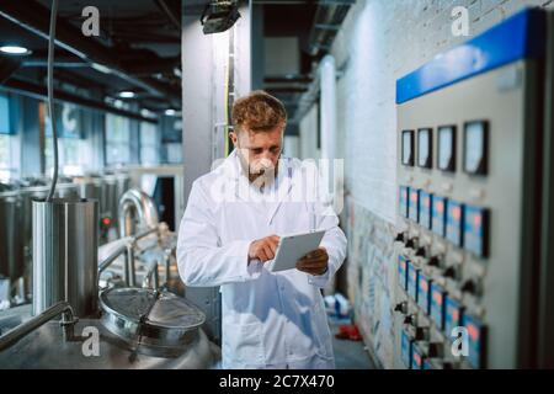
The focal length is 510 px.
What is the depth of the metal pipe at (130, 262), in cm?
279.1
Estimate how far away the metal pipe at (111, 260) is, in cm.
230.6
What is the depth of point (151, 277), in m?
2.334
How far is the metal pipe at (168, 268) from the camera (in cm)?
306.9
